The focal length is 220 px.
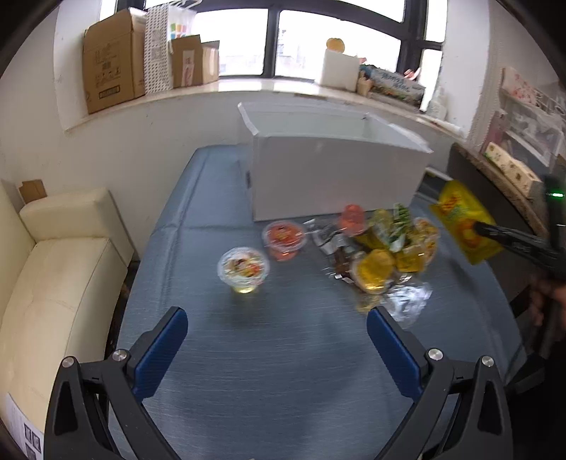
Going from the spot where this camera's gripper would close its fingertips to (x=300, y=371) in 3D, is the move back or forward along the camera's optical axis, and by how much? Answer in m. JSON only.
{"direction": "forward", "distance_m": 0.035}

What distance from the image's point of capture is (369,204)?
0.317m

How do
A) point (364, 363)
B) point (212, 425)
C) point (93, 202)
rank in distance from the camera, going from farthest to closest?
point (93, 202) > point (364, 363) > point (212, 425)

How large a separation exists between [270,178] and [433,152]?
0.696 m

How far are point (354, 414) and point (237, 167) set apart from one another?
0.415 metres

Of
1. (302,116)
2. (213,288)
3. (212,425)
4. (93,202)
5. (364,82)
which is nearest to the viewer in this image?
(212,425)

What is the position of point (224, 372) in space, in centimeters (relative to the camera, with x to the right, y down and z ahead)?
(-4.7, 10.8, 15.9)

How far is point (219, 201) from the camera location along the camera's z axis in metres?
0.315

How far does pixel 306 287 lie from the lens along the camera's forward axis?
0.741ft

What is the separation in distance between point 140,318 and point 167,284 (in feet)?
0.161

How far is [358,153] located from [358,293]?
169 mm

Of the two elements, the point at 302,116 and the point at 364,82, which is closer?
the point at 302,116

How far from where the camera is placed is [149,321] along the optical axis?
180 mm

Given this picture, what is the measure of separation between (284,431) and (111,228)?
79.9cm

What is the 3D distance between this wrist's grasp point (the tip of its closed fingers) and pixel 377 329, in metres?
0.061

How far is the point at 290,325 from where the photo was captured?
19.6 cm

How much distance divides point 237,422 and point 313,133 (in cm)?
47.8

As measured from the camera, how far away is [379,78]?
623 millimetres

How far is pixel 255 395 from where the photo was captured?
14.8cm

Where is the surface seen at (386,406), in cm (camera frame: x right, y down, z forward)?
(9.8, 14.6, 13.9)

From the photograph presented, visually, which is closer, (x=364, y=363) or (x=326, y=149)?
(x=364, y=363)

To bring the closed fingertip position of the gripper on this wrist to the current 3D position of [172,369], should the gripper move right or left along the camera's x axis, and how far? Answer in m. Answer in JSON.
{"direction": "left", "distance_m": 0.094}

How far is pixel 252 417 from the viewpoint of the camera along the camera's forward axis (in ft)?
0.439

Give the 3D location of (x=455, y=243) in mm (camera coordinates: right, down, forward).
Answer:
(320, -2, 298)

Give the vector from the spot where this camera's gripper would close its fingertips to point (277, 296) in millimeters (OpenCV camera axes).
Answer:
(-2, 17, 85)

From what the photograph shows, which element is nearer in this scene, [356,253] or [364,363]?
[364,363]

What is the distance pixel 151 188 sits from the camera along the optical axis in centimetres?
59.8
